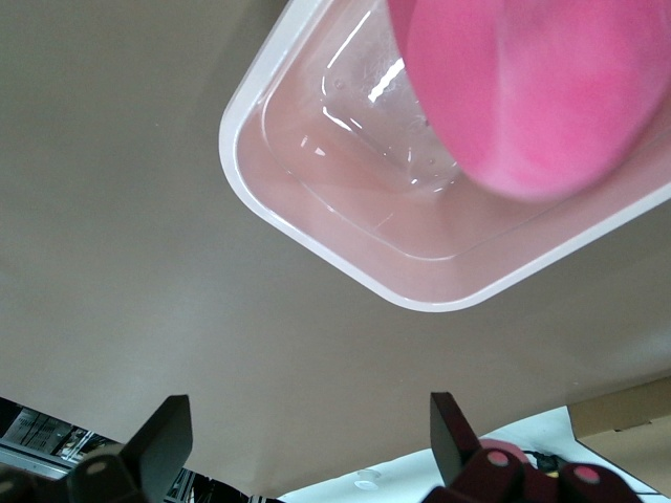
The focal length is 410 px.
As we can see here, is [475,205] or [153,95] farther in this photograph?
[153,95]

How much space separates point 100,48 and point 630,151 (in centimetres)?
44.3

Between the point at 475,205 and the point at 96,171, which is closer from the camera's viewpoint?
the point at 475,205

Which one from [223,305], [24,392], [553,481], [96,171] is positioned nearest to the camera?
[553,481]

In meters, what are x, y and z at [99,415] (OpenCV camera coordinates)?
(-0.563, 0.383, 0.947)

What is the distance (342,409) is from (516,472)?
0.716m

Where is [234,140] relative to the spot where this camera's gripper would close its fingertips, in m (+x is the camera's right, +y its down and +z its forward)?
(-0.055, -0.131, 0.092)

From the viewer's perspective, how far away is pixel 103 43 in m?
0.367

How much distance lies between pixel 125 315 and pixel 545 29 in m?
0.673

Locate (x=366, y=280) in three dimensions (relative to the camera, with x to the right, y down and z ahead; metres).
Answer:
(0.023, 0.022, 0.328)

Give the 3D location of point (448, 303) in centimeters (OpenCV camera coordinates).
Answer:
(8.8, 4.0, 32.5)

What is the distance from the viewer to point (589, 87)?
9.31 inches

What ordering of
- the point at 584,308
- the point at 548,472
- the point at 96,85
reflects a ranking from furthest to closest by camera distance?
1. the point at 548,472
2. the point at 584,308
3. the point at 96,85

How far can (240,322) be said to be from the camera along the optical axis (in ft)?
2.055

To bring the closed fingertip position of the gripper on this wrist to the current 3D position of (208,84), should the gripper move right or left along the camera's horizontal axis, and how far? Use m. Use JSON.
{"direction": "left", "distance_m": 0.112}

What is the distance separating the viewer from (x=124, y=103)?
1.328ft

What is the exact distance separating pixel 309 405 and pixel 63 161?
1.870ft

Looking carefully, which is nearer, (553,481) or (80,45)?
(553,481)

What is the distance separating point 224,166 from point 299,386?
1.815 feet

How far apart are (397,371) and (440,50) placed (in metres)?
0.522

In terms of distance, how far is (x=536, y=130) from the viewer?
0.844 ft

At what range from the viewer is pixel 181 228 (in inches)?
20.16

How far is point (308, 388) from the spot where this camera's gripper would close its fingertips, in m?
0.602

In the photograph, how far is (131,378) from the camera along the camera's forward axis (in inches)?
31.63

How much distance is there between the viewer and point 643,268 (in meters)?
0.457

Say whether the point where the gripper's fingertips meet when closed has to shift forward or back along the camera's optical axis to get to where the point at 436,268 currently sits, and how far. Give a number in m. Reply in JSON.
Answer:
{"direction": "forward", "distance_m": 0.182}

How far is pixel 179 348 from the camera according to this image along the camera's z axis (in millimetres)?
702
